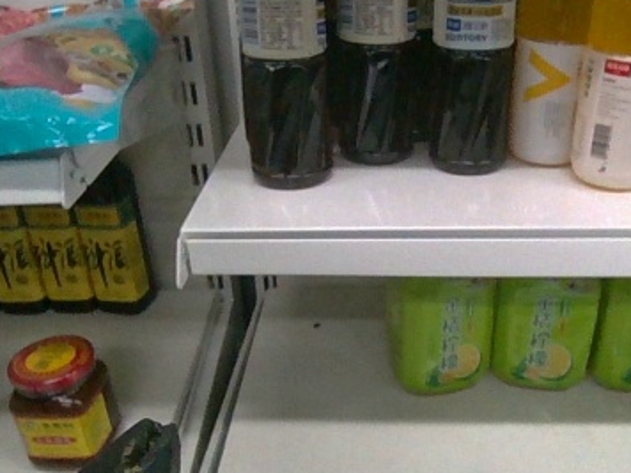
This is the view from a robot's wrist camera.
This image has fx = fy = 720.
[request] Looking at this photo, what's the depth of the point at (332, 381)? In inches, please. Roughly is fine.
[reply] 30 inches from the camera.
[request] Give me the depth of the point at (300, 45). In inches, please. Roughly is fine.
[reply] Roughly 21 inches from the viewpoint.
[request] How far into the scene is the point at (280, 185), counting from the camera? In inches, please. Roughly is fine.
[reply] It's 22 inches away.
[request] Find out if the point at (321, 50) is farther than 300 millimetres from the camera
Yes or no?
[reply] yes
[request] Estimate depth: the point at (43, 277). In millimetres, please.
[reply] 885 millimetres, roughly.
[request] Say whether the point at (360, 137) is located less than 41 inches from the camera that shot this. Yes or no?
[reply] yes
